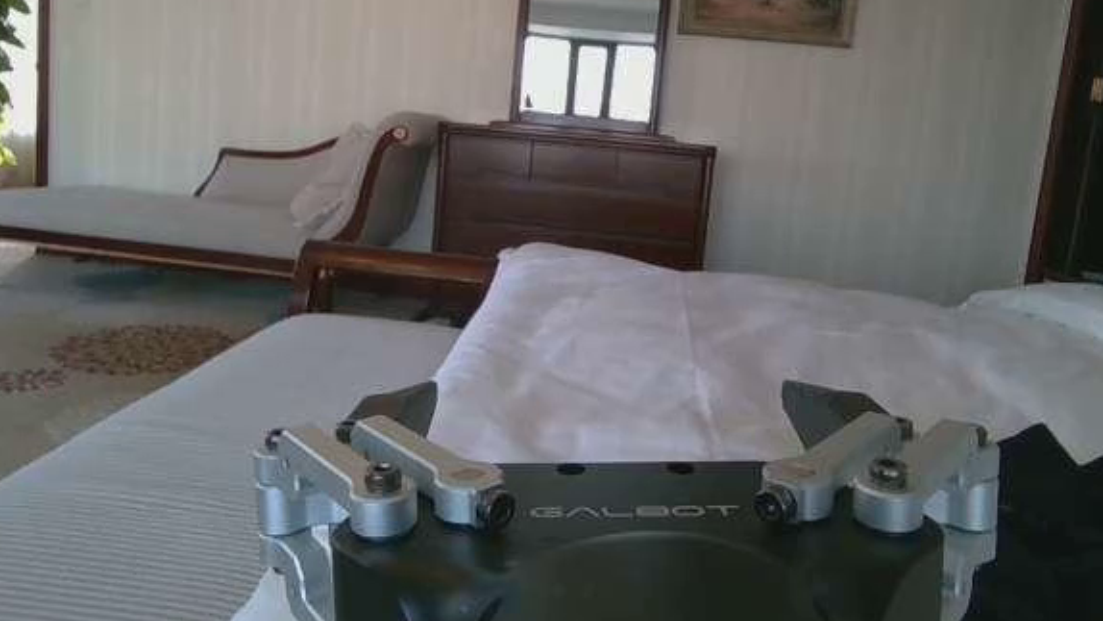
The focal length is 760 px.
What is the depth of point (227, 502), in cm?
84.0
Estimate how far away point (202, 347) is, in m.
2.61
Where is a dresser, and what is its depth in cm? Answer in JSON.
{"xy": [517, 183], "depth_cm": 310.0}
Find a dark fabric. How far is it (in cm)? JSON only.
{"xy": [1077, 596], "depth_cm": 45.0}
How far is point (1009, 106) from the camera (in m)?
3.40
